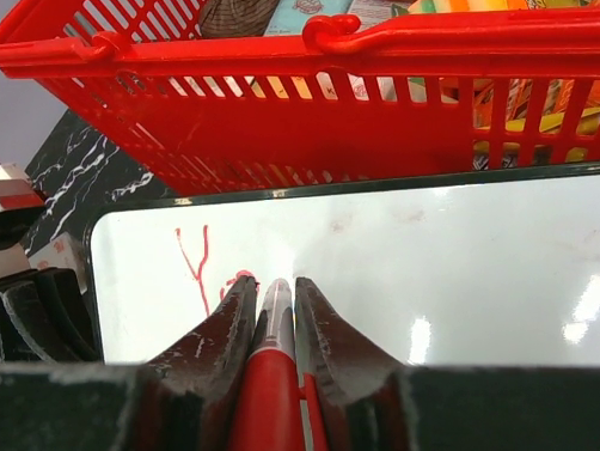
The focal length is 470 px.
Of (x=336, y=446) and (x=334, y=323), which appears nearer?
(x=336, y=446)

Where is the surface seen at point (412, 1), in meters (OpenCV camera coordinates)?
(0.098, -0.194, 0.410)

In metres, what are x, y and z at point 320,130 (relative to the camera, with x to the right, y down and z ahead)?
(0.013, -0.059, 0.295)

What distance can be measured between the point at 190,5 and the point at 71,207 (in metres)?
0.295

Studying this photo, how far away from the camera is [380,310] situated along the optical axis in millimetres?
216

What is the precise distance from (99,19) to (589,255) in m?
0.426

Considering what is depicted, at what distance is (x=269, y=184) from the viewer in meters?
0.399

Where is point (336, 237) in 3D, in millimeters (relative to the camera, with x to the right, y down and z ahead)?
(17, 6, 221)

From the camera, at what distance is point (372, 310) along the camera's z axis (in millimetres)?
217

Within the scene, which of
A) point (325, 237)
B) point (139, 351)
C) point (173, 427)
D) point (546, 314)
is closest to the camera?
point (173, 427)

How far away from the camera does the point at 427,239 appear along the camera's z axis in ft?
0.679

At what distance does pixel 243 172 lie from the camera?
0.396 meters

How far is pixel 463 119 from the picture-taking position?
0.240 meters

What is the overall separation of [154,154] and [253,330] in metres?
0.348

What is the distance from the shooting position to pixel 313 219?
22.4 centimetres

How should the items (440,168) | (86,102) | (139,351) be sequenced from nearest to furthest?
(139,351)
(440,168)
(86,102)

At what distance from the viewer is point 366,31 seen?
197 millimetres

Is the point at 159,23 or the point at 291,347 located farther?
the point at 159,23

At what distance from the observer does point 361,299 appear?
0.719 feet

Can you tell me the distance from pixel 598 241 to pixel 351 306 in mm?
104

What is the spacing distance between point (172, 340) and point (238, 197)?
89 millimetres

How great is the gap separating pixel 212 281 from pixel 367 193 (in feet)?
0.308

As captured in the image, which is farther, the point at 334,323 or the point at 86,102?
the point at 86,102
